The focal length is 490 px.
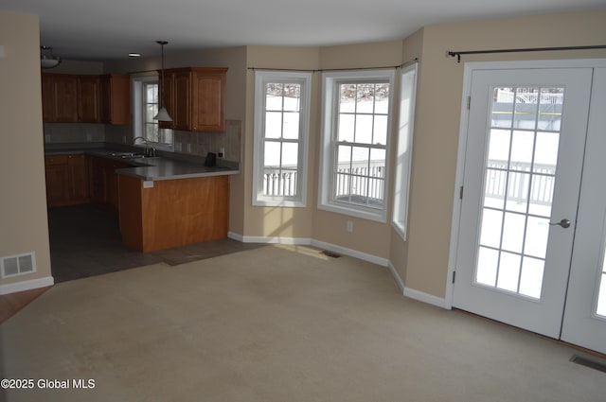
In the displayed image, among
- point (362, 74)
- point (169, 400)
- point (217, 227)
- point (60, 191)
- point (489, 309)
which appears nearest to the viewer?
point (169, 400)

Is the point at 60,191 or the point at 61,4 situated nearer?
the point at 61,4

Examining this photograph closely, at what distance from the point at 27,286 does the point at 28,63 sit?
200 centimetres

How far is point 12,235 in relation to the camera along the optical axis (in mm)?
4359

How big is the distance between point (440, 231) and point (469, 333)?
3.01ft

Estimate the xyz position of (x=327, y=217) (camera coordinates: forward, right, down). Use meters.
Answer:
(6.07, 0.30, 0.20)

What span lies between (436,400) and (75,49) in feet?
21.7

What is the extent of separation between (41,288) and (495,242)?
4.08 meters

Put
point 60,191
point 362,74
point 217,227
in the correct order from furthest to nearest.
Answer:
point 60,191
point 217,227
point 362,74

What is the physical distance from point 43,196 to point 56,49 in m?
3.49

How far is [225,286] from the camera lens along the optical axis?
4.73 meters

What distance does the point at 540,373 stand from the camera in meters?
3.31

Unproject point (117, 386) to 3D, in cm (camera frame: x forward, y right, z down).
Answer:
(298, -113, 113)

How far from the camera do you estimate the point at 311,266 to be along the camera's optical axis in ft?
17.8

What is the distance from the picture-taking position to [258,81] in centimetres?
596

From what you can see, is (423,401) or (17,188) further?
(17,188)

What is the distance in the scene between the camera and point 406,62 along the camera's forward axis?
4863 millimetres

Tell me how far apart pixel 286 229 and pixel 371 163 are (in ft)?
4.73

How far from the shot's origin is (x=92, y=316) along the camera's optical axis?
12.9ft

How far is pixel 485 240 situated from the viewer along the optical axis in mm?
4113

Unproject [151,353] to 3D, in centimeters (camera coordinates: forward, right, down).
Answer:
(339, -106, 106)

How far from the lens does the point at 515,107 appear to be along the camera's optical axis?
12.6 ft
